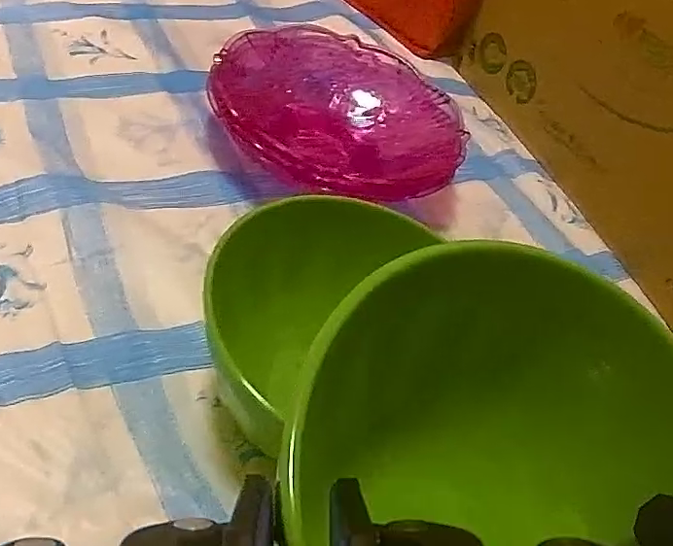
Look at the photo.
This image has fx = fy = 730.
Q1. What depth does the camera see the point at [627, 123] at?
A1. 533 millimeters

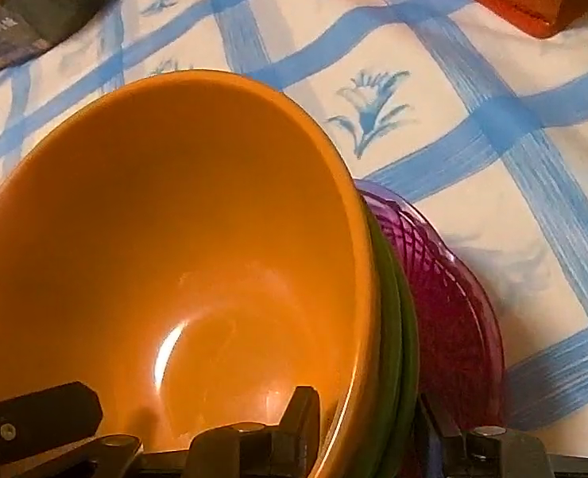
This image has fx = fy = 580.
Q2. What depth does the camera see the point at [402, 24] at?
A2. 330 millimeters

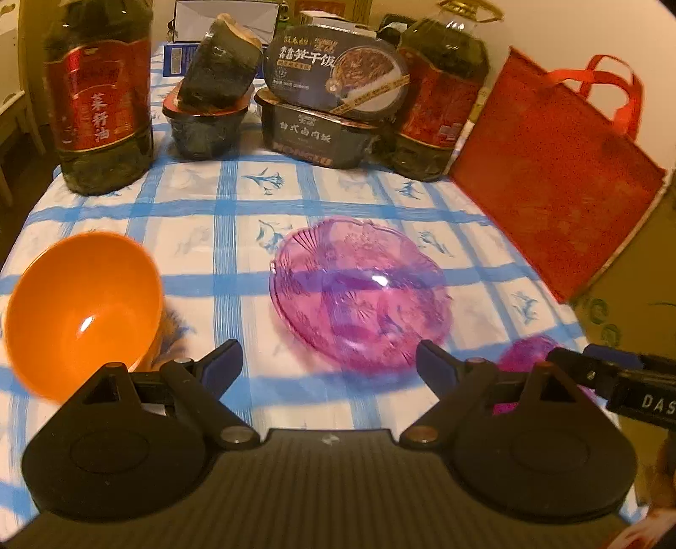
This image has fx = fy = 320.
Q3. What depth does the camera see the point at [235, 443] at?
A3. 56 millimeters

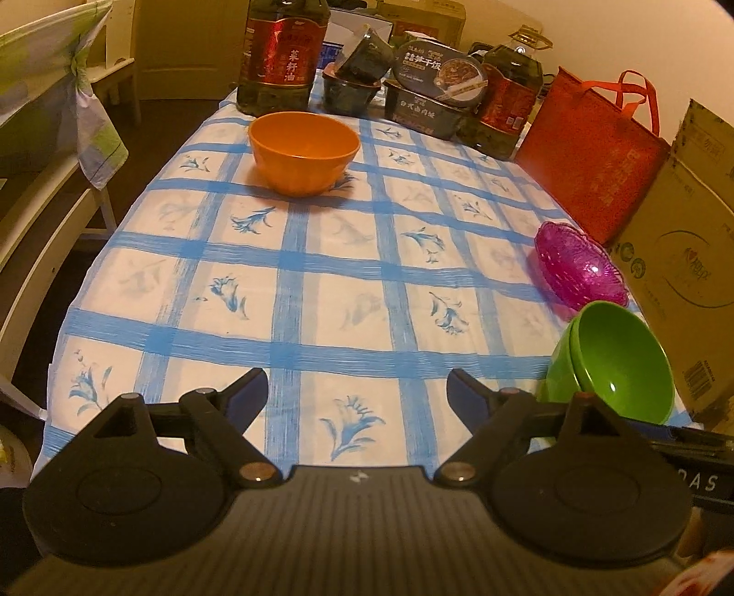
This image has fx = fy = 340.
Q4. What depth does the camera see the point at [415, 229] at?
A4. 441 millimeters

